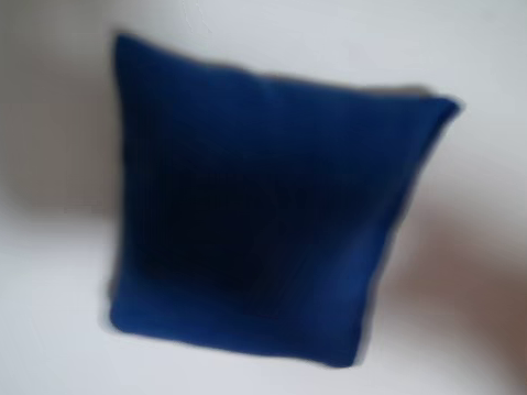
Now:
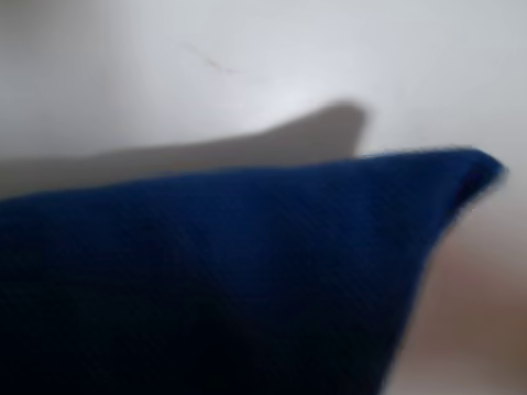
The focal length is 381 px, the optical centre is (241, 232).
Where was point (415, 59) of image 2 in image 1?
[486, 110]
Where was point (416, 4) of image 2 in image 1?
[491, 81]
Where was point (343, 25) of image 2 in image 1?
[448, 84]
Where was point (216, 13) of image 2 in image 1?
[385, 67]
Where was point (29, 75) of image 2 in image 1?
[293, 78]
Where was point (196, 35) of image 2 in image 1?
[372, 75]
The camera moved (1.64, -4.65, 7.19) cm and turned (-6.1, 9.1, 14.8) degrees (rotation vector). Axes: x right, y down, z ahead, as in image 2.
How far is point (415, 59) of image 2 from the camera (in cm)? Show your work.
In image 1: (486, 110)
Lens distortion: small
Without the rotation = (486, 110) rotated by (6.1, -9.1, -14.8) degrees = (376, 25)
Disparity in x = 376 − 415 = -39 px
Pixels from centre = 376 − 241 = 135 px
Depth = (focal length × move right − pixels from centre × move ahead) ÷ disparity = (381 × 1.64 − 135 × 7.19) ÷ (-39) = (624.84 − 970.65) ÷ (-39) = -345.81 ÷ (-39) = 8.9 cm
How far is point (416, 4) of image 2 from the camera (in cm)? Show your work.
In image 1: (491, 81)
Lens distortion: small
Without the rotation = (491, 81) rotated by (6.1, -9.1, -14.8) degrees = (374, -5)
Disparity in x = 374 − 416 = -42 px
Pixels from centre = 374 − 241 = 133 px
Depth = (focal length × move right − pixels from centre × move ahead) ÷ disparity = (381 × 1.64 − 133 × 7.19) ÷ (-42) = (624.84 − 956.27) ÷ (-42) = -331.43 ÷ (-42) = 7.9 cm
